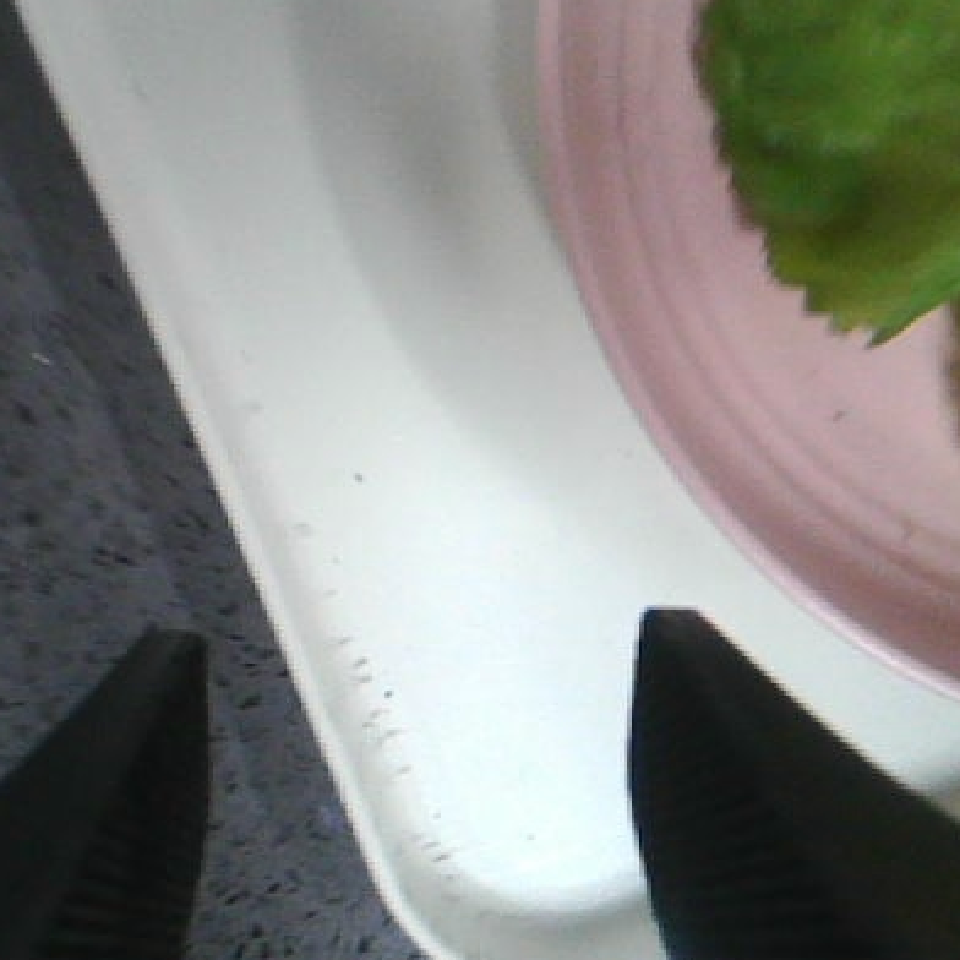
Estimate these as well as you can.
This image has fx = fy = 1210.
### The tray sits on which side of the fingers, left or right?
left

### quick one: wrist camera frame, up or down for the fingers to point at the tray
up

### How much approach distance remains between the fingertips and the tray in inches?
4.6 inches

